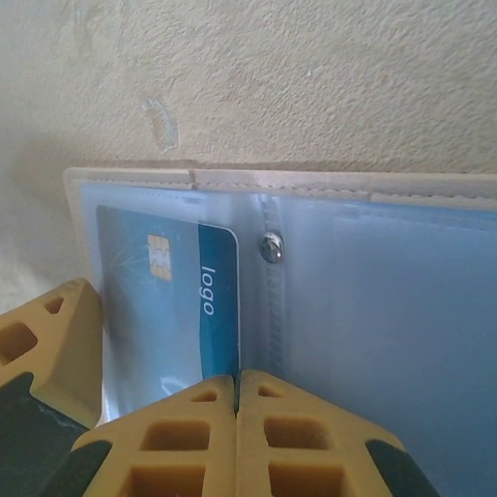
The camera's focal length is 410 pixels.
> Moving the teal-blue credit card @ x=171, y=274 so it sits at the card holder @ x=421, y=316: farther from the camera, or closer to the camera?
closer
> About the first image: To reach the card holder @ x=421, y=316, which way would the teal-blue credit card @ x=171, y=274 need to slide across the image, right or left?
right
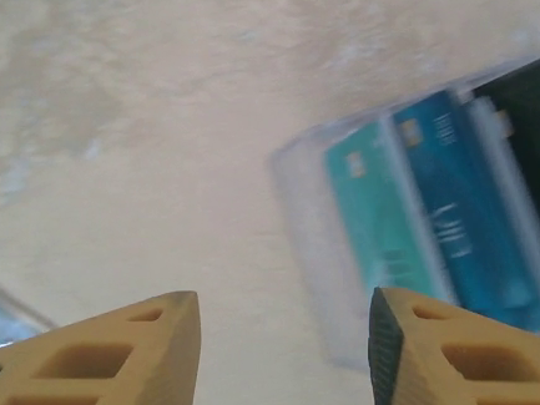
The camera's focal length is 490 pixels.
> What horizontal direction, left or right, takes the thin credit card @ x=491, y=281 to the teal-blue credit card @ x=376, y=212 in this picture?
left
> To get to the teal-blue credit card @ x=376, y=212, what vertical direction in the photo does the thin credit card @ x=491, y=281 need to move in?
up
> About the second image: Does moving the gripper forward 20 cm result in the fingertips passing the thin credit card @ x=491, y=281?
yes
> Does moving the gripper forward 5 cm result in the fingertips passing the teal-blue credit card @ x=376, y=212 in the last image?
no
